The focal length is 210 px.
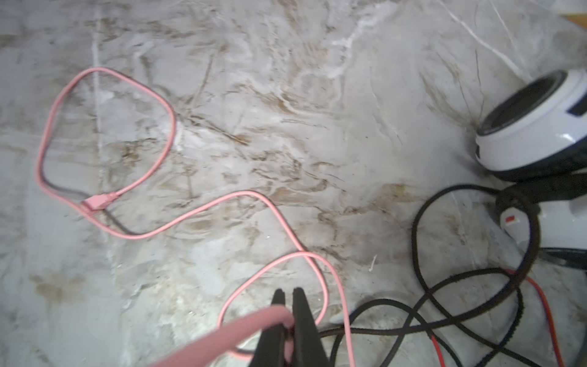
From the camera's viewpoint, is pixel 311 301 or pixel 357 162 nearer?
pixel 311 301

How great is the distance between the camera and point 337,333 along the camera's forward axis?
0.637 feet

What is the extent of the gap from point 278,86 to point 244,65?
2.04 inches

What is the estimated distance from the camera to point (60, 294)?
20.7cm

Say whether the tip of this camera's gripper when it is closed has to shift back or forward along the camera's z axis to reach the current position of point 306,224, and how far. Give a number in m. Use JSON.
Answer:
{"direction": "forward", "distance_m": 0.124}

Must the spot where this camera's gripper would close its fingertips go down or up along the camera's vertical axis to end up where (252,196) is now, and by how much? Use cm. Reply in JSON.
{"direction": "up", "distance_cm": 3.5}

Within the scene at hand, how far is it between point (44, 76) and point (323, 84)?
13.81 inches

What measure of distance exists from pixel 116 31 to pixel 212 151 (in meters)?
0.210

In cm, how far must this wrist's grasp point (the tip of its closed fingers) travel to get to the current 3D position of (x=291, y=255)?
11.9

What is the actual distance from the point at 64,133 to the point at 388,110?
1.261 ft

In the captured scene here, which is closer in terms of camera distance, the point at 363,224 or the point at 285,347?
the point at 285,347

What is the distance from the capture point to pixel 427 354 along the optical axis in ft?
0.635

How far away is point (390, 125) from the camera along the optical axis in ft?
0.793

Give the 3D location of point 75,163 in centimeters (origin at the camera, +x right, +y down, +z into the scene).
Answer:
(-24.3, -1.9, 23.5)

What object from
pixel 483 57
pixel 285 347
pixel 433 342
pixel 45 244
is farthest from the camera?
pixel 483 57

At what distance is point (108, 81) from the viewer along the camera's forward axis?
25.7 centimetres

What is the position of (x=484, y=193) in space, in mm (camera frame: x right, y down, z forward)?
(213, 12, 224)

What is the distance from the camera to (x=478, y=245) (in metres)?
0.213

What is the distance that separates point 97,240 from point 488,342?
0.397 metres

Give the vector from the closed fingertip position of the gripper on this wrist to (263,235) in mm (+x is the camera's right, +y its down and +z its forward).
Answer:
(-25, 3, 122)

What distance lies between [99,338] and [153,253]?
0.085 meters

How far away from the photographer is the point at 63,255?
0.705 ft

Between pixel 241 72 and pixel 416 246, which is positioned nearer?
pixel 416 246

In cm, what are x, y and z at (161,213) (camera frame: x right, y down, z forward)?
(-13.7, 3.2, 22.3)

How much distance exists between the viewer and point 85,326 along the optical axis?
201mm

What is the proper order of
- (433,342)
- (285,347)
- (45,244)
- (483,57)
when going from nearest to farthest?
(285,347) < (433,342) < (45,244) < (483,57)

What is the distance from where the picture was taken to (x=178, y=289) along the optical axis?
0.207 m
